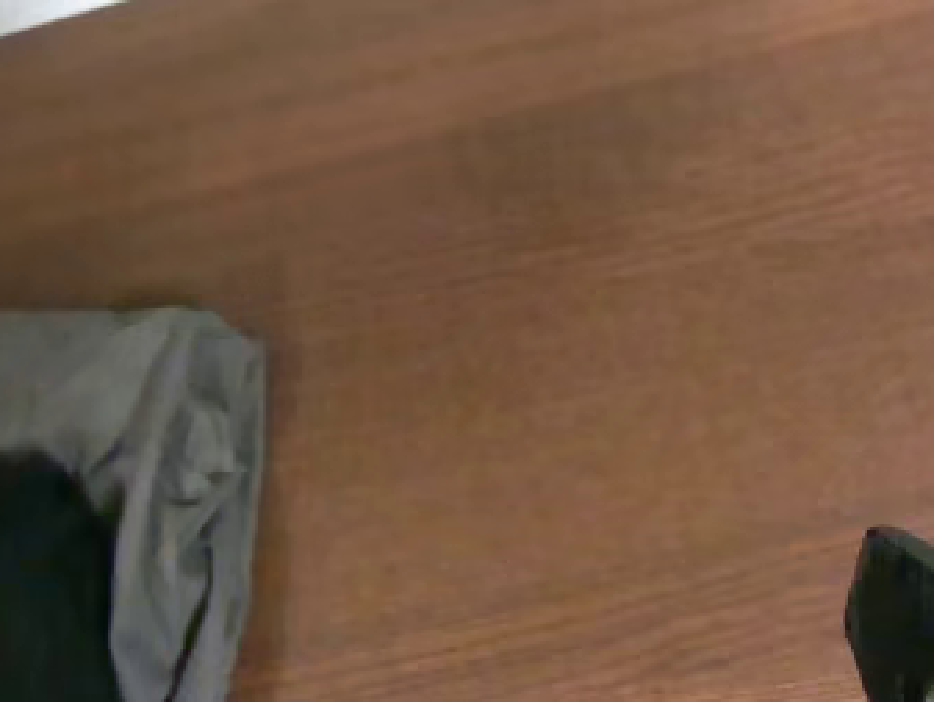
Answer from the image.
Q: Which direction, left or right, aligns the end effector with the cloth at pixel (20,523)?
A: Left
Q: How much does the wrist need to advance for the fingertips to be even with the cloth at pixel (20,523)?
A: Approx. 8.4 in
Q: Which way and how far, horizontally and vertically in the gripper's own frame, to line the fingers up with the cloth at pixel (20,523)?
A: Left: 6.5 in and down: 7.3 in
